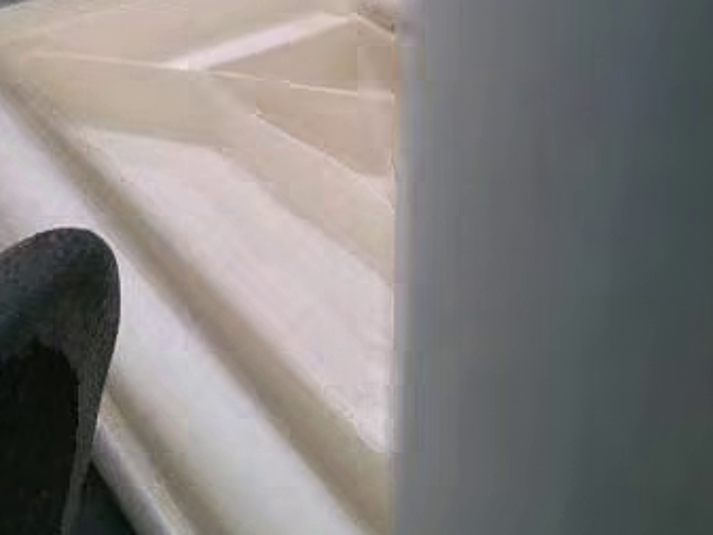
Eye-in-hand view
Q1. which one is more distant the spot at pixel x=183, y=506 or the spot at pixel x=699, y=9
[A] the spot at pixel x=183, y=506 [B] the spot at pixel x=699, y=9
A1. A

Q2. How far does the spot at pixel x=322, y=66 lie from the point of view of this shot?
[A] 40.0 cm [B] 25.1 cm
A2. A

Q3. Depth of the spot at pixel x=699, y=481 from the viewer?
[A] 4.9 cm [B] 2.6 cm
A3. A

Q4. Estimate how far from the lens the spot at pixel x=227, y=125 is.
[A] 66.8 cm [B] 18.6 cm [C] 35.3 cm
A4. C

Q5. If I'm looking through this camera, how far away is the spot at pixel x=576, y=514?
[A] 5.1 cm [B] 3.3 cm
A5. A

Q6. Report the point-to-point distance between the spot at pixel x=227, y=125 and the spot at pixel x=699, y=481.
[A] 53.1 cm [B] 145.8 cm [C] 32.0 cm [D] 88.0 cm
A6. C

